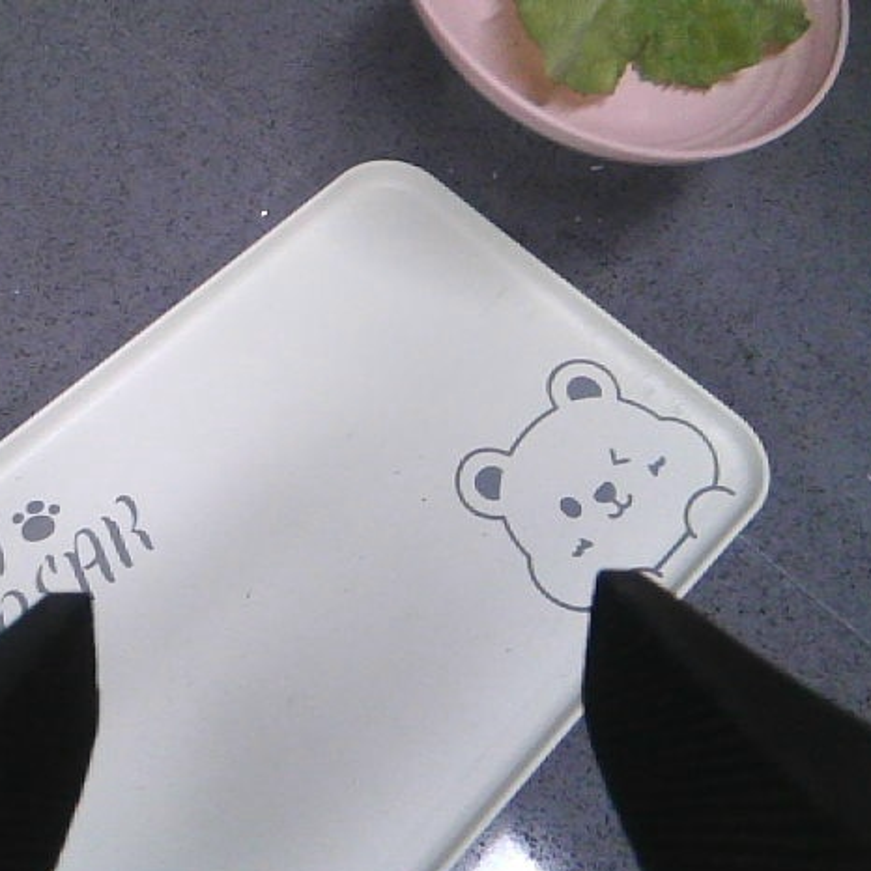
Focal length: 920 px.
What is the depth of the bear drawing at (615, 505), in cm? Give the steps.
Real size ~ 8.8 cm
Endpoints: (532, 420), (668, 559)
Apparent size = sqrt((668 - 532)**2 + (559 - 420)**2) = 194 px
Depth = focal length * real size / apparent size = 920 * 8.8 / 194 = 41.7 cm
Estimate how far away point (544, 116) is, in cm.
40.1
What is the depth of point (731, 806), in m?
0.084
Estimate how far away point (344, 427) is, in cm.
44.5
